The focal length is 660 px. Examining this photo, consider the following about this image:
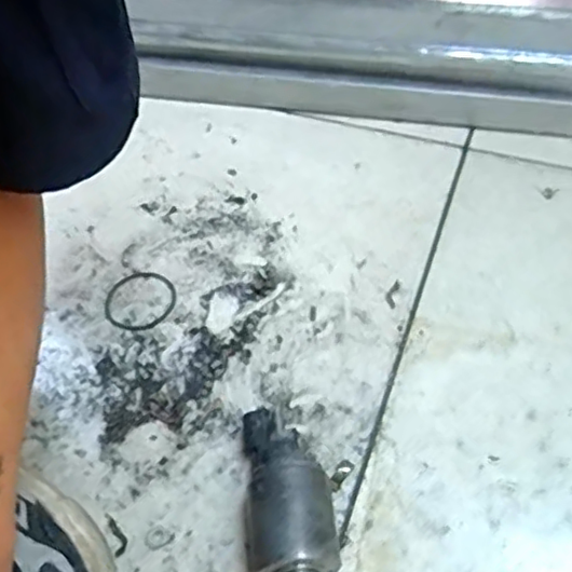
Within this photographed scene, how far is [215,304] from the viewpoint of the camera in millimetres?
541

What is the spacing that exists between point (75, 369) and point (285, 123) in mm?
327

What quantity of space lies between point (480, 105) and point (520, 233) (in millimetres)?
152

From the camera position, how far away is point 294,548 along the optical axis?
0.364 metres

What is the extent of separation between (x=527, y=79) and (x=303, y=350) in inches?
13.50

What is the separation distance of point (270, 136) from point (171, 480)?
0.365 metres

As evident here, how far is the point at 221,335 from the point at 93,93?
248 millimetres

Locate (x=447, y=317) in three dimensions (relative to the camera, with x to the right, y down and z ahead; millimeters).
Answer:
(129, 26, 521)

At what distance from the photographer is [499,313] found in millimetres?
517

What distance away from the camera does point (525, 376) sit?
1.601ft

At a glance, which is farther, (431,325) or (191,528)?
(431,325)

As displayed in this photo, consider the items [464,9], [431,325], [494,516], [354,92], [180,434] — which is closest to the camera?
[494,516]

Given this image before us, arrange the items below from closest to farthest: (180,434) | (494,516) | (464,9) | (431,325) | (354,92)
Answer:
(494,516)
(180,434)
(431,325)
(464,9)
(354,92)

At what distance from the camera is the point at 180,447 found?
0.462 metres

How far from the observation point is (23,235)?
35.9 centimetres

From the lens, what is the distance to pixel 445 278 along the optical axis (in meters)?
0.553

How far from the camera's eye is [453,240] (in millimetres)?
578

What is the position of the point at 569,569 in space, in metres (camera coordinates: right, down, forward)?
(0.177, 0.177, 0.392)

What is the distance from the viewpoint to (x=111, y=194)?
0.626 m

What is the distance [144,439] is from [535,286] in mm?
332

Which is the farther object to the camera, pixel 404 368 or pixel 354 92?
pixel 354 92

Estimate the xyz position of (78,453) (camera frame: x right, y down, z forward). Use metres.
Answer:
(-0.147, 0.119, 0.464)
